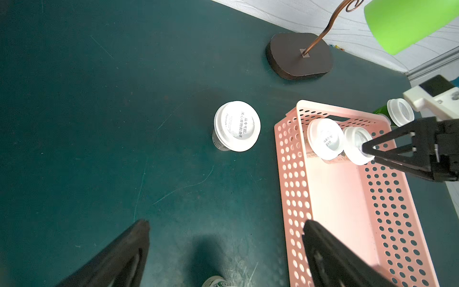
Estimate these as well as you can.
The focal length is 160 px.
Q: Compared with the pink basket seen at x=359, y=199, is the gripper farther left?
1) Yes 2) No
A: 1) Yes
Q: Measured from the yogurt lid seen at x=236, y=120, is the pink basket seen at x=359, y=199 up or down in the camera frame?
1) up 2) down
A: 2) down
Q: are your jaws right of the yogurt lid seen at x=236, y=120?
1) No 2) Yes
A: 1) No
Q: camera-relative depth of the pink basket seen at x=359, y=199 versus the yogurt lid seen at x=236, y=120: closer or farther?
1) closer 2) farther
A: 2) farther
